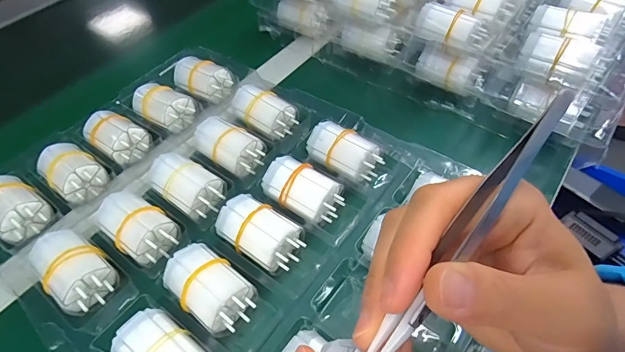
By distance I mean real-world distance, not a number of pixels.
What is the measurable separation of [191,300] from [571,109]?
1.141 feet

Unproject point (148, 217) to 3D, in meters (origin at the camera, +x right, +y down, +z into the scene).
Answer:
(-0.123, 0.031, 0.294)

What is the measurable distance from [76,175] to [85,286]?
0.345ft

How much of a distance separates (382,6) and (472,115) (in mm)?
144

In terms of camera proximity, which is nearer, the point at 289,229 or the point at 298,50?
the point at 289,229

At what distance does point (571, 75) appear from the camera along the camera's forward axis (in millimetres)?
321

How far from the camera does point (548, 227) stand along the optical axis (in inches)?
5.93

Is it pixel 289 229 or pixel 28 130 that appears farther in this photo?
pixel 28 130

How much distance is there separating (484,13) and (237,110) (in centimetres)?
25.9

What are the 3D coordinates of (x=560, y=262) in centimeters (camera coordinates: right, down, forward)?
(9.4, 3.3, 14.7)

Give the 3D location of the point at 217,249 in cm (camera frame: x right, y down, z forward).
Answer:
(-7.0, 5.4, 28.7)

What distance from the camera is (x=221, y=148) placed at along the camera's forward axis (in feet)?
1.111

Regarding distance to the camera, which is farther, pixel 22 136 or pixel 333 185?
pixel 22 136

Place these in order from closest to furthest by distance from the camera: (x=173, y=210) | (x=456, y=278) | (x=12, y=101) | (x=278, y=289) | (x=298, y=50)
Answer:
(x=456, y=278) → (x=278, y=289) → (x=173, y=210) → (x=298, y=50) → (x=12, y=101)

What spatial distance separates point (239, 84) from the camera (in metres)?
0.413

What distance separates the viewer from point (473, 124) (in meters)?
0.382

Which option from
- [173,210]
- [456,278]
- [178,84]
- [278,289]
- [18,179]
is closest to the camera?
[456,278]

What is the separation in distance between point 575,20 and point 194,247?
0.377 m

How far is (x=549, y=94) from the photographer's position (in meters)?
0.342

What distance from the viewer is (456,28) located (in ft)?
1.194

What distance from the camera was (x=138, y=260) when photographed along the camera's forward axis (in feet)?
0.964

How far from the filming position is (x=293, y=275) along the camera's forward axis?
29.1 centimetres

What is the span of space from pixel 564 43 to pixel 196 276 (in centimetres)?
34.1
